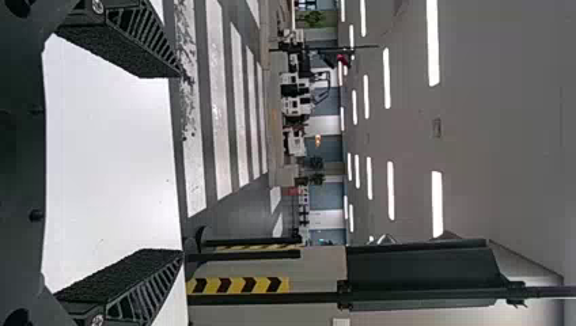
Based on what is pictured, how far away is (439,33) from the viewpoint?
3699mm

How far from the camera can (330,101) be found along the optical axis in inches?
441.06

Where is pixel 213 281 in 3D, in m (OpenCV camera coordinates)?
(-0.599, 0.915, 2.237)

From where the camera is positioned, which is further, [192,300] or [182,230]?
[182,230]

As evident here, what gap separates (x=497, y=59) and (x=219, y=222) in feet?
10.113

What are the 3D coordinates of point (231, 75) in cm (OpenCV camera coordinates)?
(-79.5, -112.8, 384.3)

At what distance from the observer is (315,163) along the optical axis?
11.162 meters

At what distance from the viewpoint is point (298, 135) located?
9295 millimetres

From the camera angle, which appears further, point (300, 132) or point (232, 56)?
point (300, 132)

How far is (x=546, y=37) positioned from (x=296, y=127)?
24.138ft

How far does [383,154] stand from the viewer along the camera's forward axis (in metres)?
6.924

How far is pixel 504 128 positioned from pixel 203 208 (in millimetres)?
2766

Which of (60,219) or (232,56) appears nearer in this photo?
(60,219)

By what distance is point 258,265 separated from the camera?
2444 millimetres

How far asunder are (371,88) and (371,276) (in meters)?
7.073

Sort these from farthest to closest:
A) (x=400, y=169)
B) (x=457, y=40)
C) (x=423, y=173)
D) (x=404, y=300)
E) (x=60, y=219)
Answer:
1. (x=400, y=169)
2. (x=423, y=173)
3. (x=457, y=40)
4. (x=404, y=300)
5. (x=60, y=219)

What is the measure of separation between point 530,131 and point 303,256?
82.19 inches

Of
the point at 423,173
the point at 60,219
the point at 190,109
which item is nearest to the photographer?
the point at 60,219

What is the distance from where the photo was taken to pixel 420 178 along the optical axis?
459.7 centimetres

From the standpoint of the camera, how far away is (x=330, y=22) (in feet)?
34.786

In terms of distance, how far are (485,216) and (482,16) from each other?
75.92 inches

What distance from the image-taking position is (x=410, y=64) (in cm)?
481.5

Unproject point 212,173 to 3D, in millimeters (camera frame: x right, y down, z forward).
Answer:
(-806, 115, 2974)
